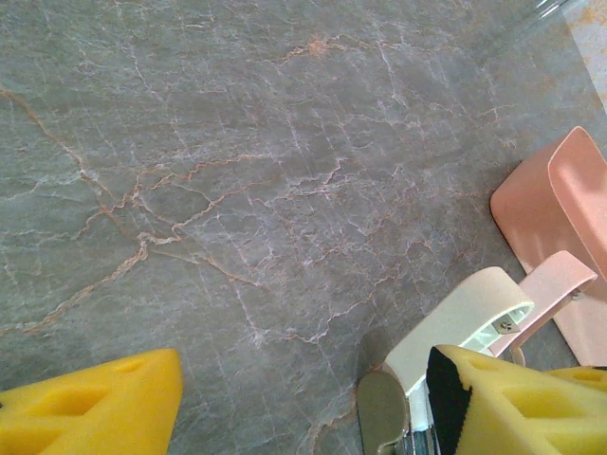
Q: From the camera, how far is the beige stapler at column 455, row 318?
A. 12.1 cm
B. 24.0 cm
C. 17.1 cm
A: A. 12.1 cm
Q: Measure how far pixel column 241, row 351 and the beige stapler at column 455, row 318 are from each other.
A. 16.5 cm
B. 7.5 cm
C. 24.5 cm
D. 11.1 cm
A: B. 7.5 cm
Q: Let me know how far beyond pixel column 241, row 351 pixel column 584, row 306 sits along the viewing direction.
A. 10.8 cm
B. 16.9 cm
A: A. 10.8 cm
